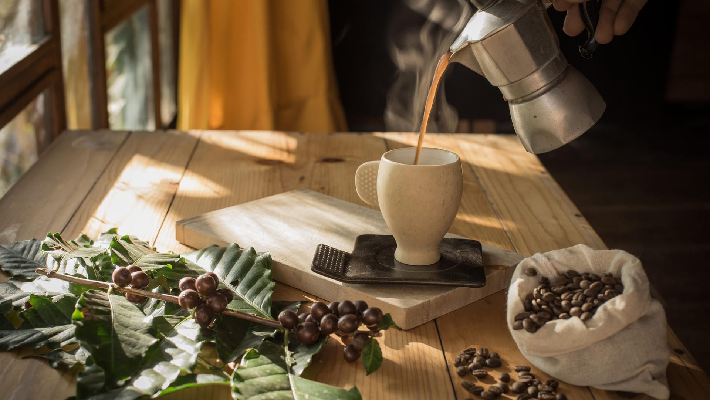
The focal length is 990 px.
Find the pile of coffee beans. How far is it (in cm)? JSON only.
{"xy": [565, 298], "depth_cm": 70.4}
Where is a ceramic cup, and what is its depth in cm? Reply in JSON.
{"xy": [415, 199], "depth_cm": 77.7}
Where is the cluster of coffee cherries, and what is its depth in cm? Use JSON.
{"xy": [335, 323], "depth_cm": 68.1}
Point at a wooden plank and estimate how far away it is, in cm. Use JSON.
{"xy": [341, 232], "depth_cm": 91.3}
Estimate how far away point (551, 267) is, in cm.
73.8
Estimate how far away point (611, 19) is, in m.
0.909
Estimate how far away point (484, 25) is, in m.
0.758
